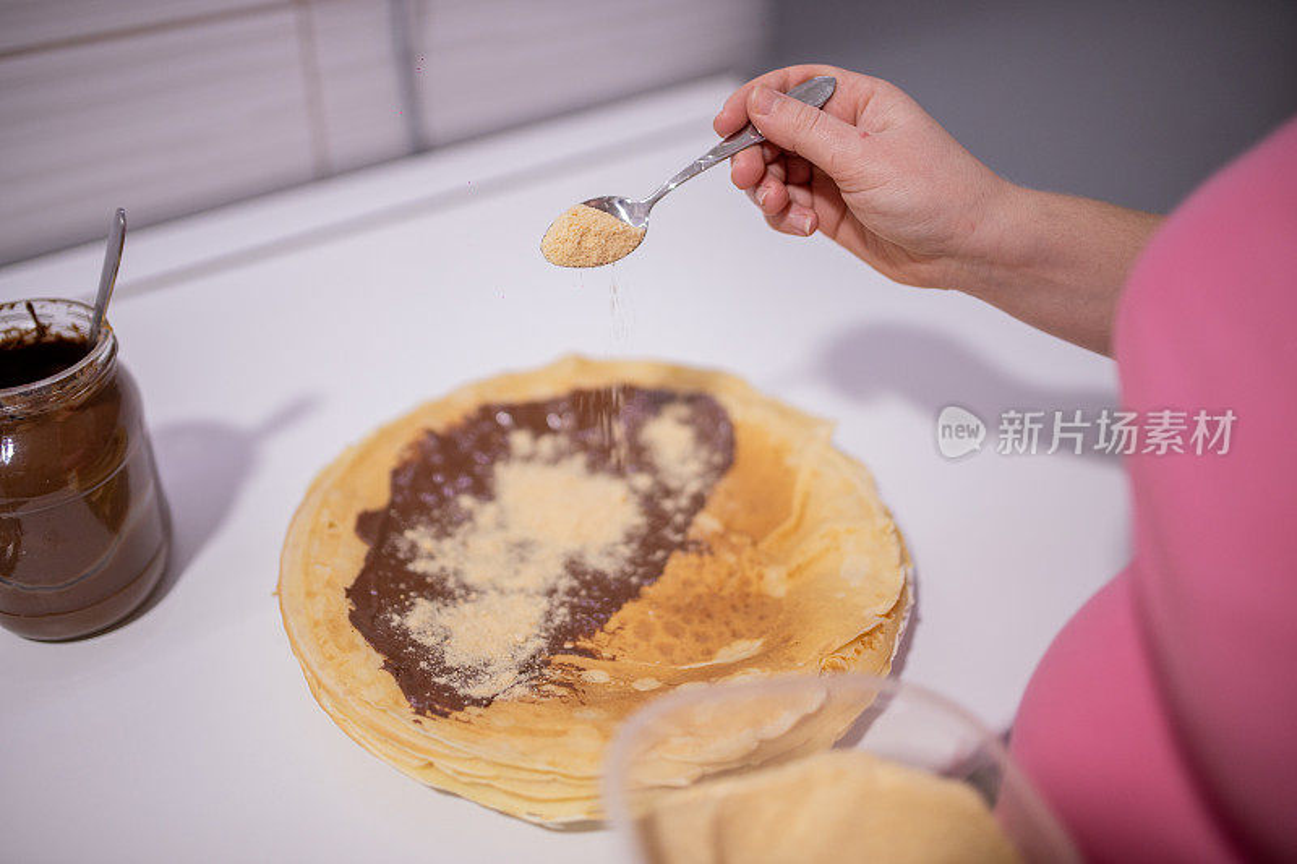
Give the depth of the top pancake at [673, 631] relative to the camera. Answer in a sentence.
It's about 53.6 cm away.
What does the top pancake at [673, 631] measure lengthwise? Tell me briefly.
Probably 25.0 cm.
